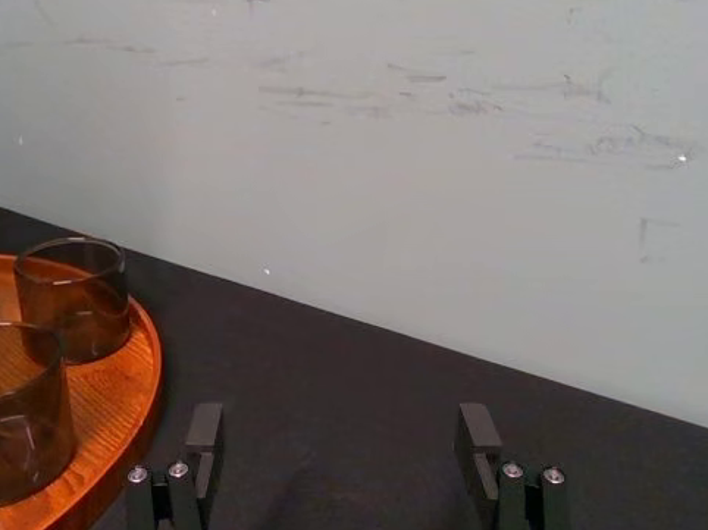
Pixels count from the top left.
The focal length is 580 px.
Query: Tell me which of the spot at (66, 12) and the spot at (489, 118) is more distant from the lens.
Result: the spot at (66, 12)
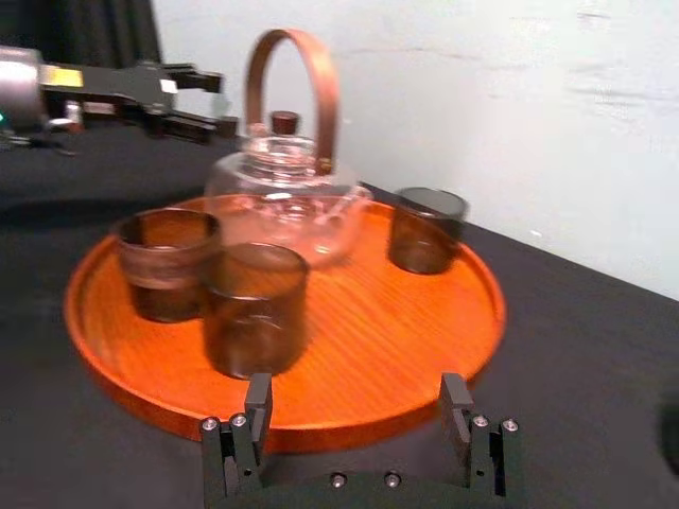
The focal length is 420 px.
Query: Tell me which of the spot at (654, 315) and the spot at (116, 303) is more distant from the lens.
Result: the spot at (654, 315)
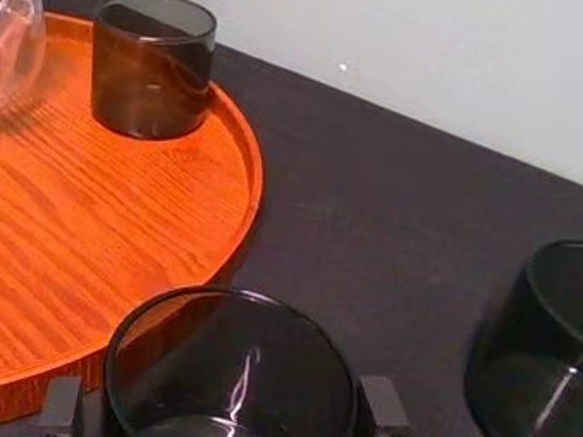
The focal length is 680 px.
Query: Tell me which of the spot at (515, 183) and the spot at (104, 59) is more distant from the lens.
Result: the spot at (515, 183)
